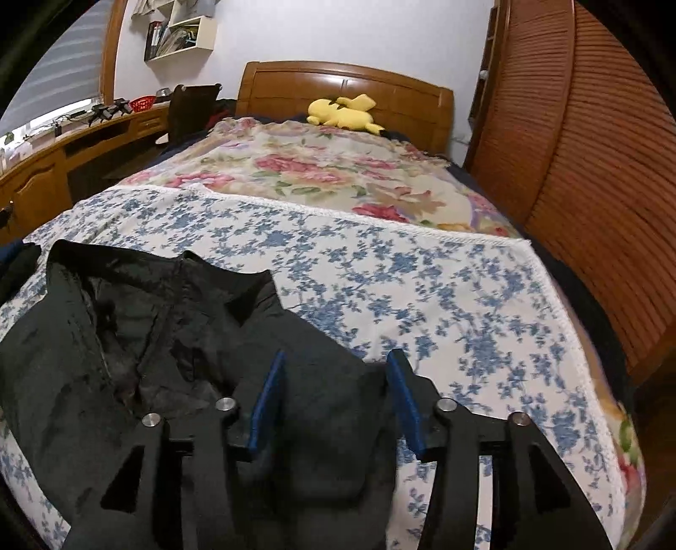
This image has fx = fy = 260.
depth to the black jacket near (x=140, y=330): 0.204 m.
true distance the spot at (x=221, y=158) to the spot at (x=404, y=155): 0.851 m.
